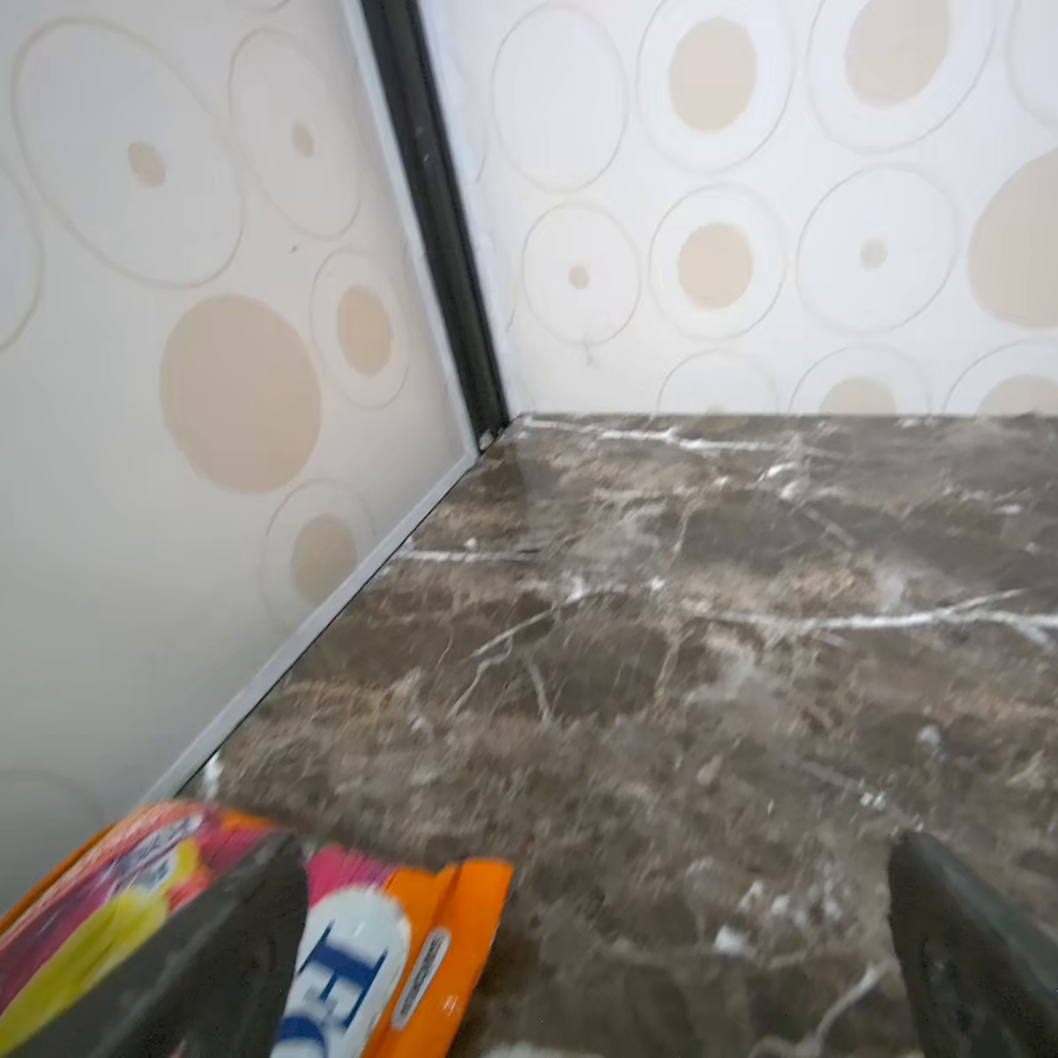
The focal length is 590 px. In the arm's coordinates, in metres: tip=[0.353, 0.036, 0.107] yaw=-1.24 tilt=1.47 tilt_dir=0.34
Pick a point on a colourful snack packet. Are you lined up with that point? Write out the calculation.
Colourful snack packet: at (180, 853)
Going straight down, the gripper lands: below the image
Gap right in the image ≈ -0.147 m
Gap up in the image ≈ 0.056 m
Image right, in the arm's axes = (cos(yaw), sin(yaw)) = (cos(-1.24), sin(-1.24)) = (0.325, -0.946)
Image up, in the arm's axes = (-sin(yaw), cos(yaw)) = (0.946, 0.325)
Move = gap right · image right + gap up · image up = -0.147 · (0.325, -0.946) + 0.056 · (0.946, 0.325) = (0.005, 0.157) m
New position = tip + move = (0.353, 0.036) + (0.005, 0.157) = (0.358, 0.193) m
Length of the move = √(0.005² + 0.157²) = 0.157 m
Lined up (within 0.02 m)? 0.157 ≥ 0.02, so no
